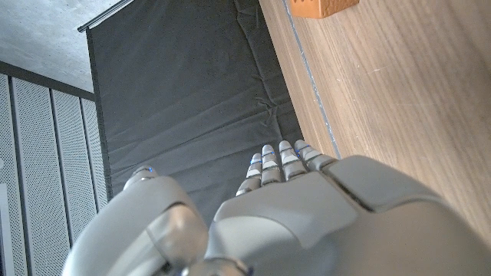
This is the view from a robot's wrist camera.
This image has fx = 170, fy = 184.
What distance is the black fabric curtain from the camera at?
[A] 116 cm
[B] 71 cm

B

